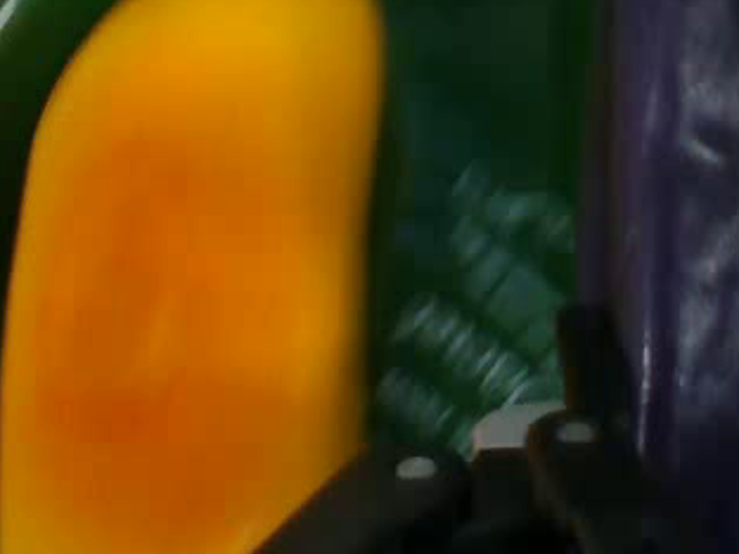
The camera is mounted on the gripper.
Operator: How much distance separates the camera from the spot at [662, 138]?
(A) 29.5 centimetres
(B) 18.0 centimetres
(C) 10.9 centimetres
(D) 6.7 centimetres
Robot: (B) 18.0 centimetres
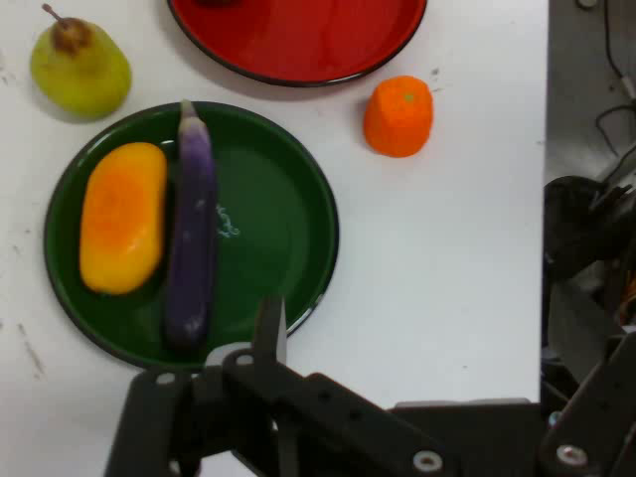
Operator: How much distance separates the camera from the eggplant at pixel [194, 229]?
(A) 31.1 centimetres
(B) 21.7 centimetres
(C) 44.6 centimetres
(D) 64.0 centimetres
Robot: (C) 44.6 centimetres
